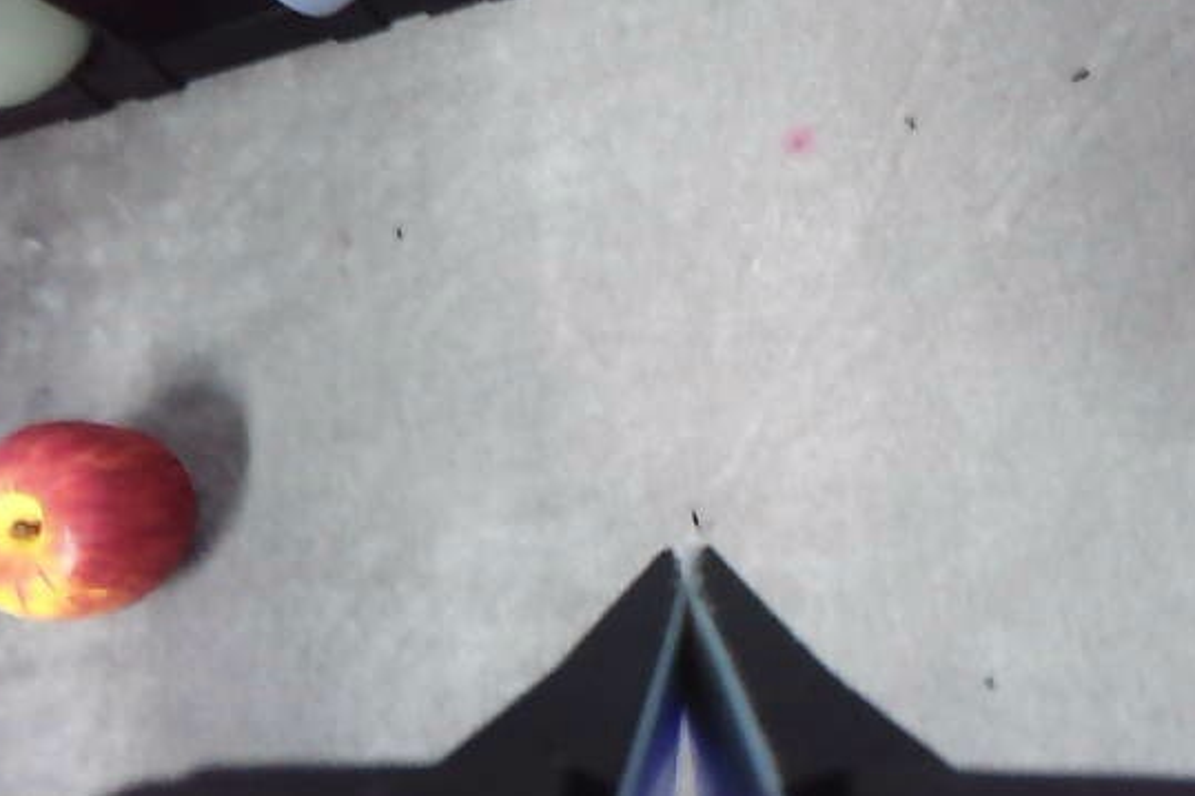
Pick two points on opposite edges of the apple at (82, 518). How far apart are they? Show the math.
True span ≈ 6.9 cm
Edges: (82, 422), (82, 617)
Span in pixels = 617 − 422 = 195 px
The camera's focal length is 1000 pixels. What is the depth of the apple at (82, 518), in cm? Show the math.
Distance = focal length × true span ÷ span in pixels = 1000 × 6.9 ÷ 195 = 35.4 cm
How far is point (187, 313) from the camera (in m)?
0.417
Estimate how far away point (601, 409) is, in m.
0.350
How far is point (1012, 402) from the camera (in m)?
0.306
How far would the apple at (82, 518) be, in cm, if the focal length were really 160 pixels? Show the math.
Distance = focal length × true span ÷ span in pixels = 160 × 6.9 ÷ 195 = 5.7 cm
